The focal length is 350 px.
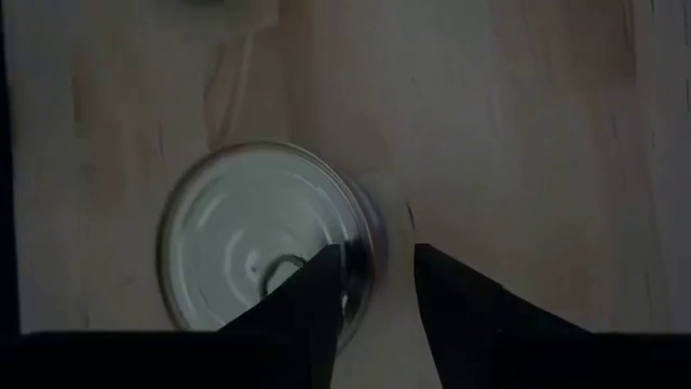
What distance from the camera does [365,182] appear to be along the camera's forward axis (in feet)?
0.51

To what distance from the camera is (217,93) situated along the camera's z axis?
17.7 centimetres

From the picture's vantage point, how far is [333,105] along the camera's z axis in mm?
159

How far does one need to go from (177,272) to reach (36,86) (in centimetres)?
18.9

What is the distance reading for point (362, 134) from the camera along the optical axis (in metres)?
0.15

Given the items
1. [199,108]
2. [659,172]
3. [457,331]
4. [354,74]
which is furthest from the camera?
[199,108]

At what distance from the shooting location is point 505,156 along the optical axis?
0.450ft

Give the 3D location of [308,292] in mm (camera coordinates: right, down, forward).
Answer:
(-8, 19, 71)

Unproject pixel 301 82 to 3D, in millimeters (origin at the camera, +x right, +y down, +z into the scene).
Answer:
(-22, -53, 164)

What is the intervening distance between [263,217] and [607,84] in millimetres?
133

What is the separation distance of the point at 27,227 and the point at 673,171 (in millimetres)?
330

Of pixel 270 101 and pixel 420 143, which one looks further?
pixel 270 101

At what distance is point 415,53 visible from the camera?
5.84 inches

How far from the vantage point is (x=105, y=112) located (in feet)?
0.66

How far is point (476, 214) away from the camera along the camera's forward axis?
0.14 m

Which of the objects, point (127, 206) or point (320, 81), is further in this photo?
point (127, 206)

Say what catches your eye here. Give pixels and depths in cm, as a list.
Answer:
- gold pull-tab tin [254, 249]: 12.1 cm

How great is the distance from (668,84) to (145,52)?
0.784 ft
